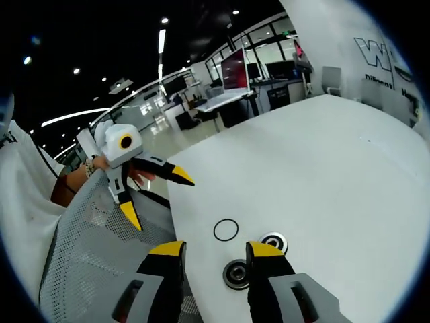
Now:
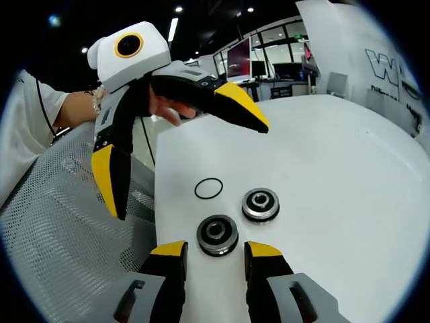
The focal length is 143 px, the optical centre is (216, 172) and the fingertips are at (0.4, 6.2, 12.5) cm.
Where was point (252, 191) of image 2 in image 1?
[265, 236]
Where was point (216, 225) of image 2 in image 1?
[237, 269]
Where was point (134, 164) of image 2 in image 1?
[146, 205]
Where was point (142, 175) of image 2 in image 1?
[157, 214]
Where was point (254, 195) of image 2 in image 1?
[267, 240]
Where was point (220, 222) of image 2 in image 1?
[241, 266]
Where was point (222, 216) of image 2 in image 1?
[242, 260]
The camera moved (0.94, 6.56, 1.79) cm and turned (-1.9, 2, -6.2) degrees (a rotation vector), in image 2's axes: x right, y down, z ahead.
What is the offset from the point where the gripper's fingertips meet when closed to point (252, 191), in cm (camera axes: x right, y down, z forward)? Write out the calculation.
Same point in image 1: (265, 236)
Lens distortion: too large to triangulate
Depth ≈ 16.2 cm
Right of the camera ≈ 4.3 cm
Down from the camera ≈ 2.2 cm
Offset = (right, down, depth) − fingertips = (4.3, 2.2, 16.2) − (0.4, 6.2, 12.5) = (3.9, -4.0, 3.7) cm
If I closed now, would that point be between the fingertips? no
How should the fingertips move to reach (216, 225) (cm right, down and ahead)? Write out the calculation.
Same point in image 1: (237, 269)
Lens distortion: too large to triangulate
Depth ≈ 13.6 cm
Right of the camera ≈ 0.0 cm
Down from the camera ≈ 5.2 cm
Offset = (right, down, depth) − fingertips = (0.0, 5.2, 13.6) − (0.4, 6.2, 12.5) = (-0.4, -1.0, 1.1) cm
If I closed now, would that point be between the fingertips? maybe
